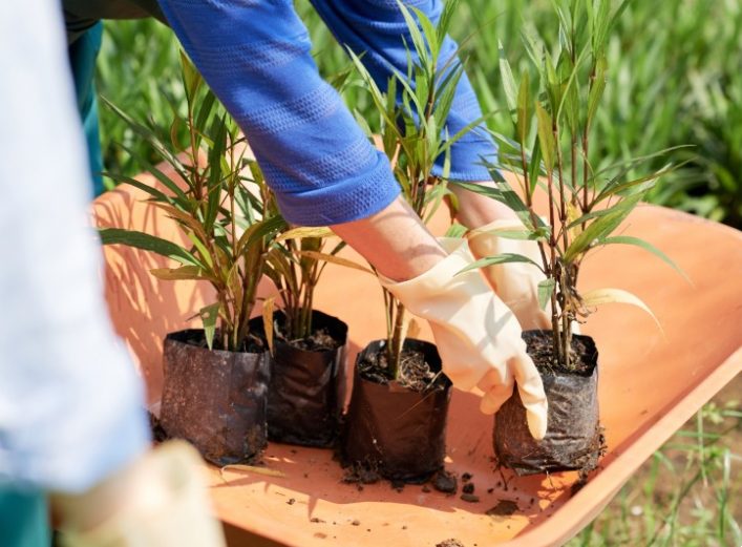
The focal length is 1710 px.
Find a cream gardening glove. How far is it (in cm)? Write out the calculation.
Position in the image: (475, 333)
Edges: (429, 270), (545, 434)
Apparent span = √((545 − 429)² + (434 − 270)²) = 201 px
True span ≈ 19.0 cm
Depth = focal length × true span / apparent span = 1710 × 19.0 / 201 = 161.6 cm
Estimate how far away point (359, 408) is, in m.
1.732
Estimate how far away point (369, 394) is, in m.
1.712
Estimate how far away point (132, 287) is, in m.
1.805
